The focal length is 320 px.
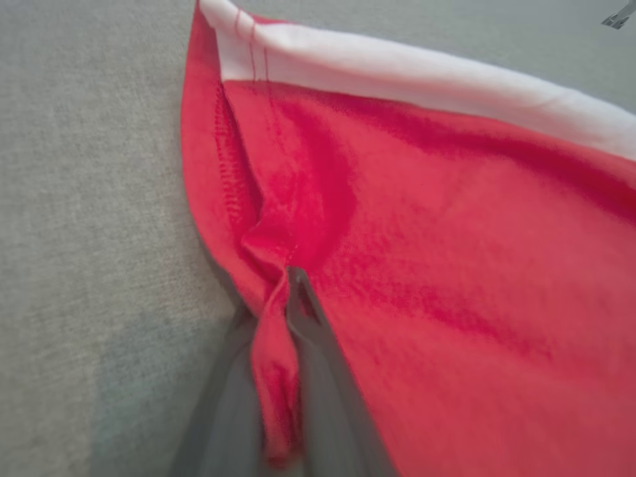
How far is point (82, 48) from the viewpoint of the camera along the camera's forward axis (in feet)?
0.352

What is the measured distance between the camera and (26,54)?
0.098m

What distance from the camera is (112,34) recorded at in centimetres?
11.5

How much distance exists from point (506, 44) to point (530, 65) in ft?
0.069

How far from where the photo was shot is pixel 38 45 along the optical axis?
101 mm

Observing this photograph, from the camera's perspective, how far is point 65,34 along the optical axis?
106 millimetres

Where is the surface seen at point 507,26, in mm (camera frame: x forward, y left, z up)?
(245, -134, 151)

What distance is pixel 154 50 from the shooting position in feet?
0.393

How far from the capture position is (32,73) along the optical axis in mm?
95

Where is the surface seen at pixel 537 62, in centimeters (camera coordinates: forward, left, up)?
(22.9, -14.5, 11.7)

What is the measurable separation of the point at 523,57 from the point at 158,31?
223 millimetres

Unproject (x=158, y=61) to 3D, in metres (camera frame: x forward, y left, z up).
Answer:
(0.118, 0.060, 0.067)

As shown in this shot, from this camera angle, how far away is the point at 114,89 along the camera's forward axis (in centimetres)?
10.5

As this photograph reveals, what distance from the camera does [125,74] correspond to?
0.110m
